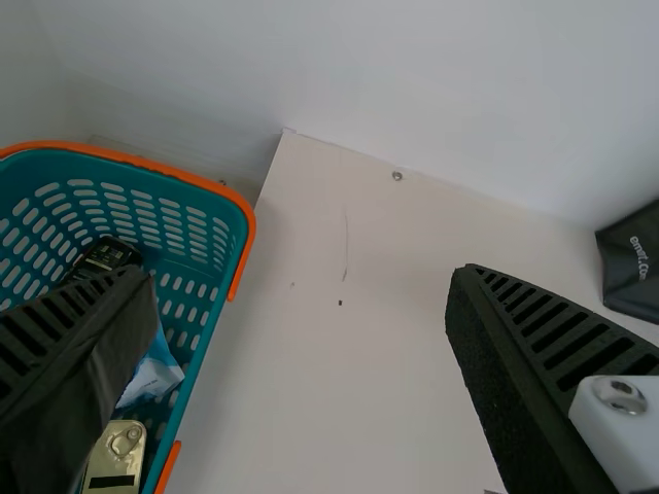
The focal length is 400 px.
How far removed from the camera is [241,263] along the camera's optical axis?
392mm

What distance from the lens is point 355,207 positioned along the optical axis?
0.529 meters

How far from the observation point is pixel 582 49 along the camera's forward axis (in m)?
0.395

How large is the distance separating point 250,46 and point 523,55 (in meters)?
0.300

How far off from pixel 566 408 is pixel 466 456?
41.4 cm

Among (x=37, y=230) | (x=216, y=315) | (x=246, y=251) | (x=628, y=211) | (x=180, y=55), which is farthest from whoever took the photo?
(x=628, y=211)

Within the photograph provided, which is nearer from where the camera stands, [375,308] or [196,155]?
[375,308]

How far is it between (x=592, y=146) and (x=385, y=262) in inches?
11.37

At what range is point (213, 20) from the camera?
0.449m

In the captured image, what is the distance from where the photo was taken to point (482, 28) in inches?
15.69

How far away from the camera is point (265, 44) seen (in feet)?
1.517

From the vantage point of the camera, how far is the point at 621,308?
539mm

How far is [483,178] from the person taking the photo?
56.5cm

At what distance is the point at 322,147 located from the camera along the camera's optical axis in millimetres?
565

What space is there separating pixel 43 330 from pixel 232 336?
349mm

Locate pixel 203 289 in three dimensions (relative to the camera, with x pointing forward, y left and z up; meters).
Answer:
(0.579, 0.182, -0.071)

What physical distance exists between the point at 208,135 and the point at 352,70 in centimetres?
25.4

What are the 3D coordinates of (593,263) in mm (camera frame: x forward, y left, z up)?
(574, -381, -34)

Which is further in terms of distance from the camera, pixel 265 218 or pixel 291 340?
pixel 265 218

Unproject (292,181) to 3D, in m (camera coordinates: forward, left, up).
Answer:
(0.527, 0.048, 0.077)

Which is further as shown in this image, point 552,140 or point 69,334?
point 552,140

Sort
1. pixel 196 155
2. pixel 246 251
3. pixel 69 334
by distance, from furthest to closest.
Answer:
pixel 196 155
pixel 246 251
pixel 69 334

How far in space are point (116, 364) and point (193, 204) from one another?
0.403 metres
